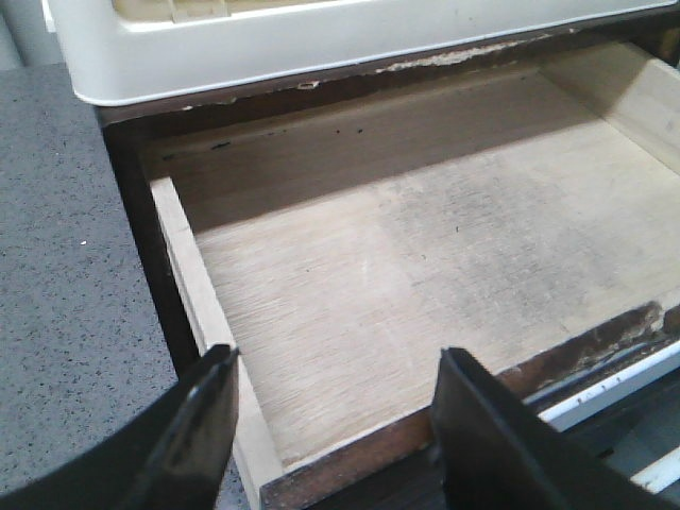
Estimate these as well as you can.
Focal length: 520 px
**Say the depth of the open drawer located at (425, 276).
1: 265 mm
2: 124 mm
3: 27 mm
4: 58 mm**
1: 265 mm

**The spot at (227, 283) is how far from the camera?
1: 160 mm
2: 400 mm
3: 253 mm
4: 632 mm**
3: 253 mm

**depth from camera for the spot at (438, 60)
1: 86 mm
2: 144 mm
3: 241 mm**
3: 241 mm

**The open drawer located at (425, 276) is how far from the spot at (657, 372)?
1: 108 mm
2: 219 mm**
1: 108 mm

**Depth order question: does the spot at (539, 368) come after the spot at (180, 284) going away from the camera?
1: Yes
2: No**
2: No

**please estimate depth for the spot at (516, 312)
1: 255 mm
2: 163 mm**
1: 255 mm

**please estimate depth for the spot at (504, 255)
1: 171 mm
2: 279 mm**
2: 279 mm

